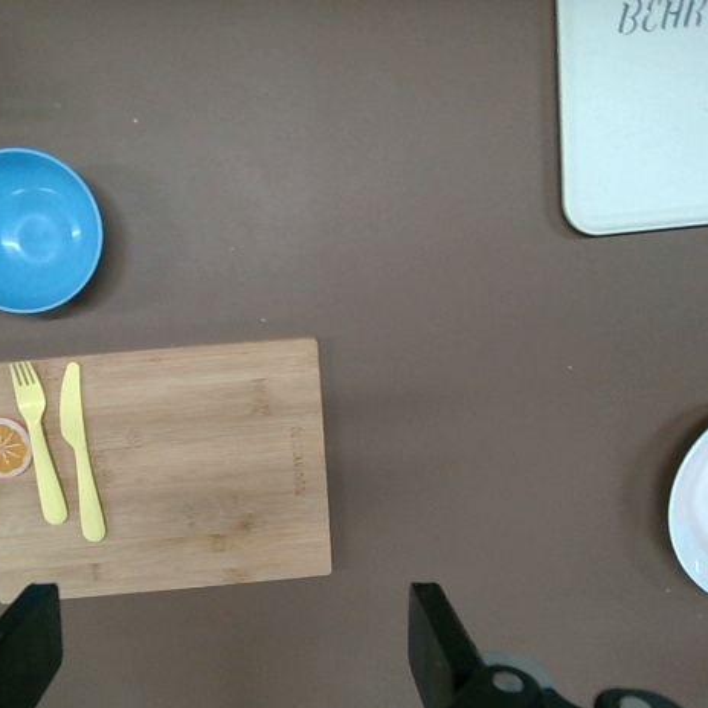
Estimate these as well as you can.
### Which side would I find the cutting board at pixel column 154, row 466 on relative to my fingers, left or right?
left

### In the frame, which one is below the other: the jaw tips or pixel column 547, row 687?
pixel column 547, row 687

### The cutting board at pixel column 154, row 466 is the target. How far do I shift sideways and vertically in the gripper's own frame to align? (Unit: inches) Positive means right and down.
(-4.1, 2.4)

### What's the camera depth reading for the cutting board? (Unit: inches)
22.2

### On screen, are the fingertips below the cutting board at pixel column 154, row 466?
yes

